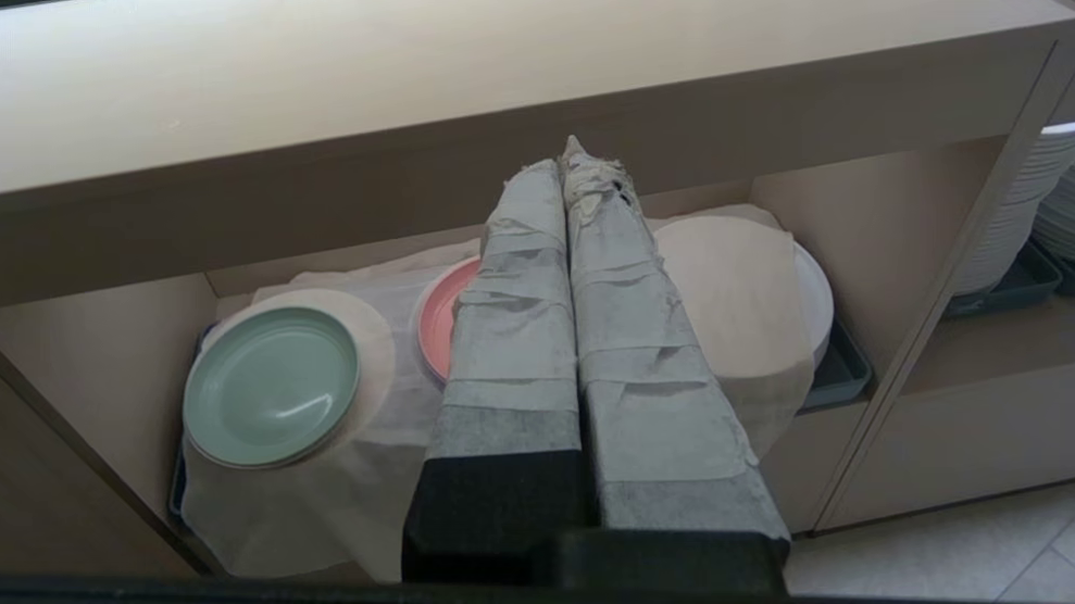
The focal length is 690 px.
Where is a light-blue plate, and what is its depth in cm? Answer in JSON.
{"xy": [272, 379], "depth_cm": 77.1}
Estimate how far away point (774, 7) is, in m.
0.483
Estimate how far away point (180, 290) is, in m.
0.861
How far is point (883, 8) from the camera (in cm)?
47.2
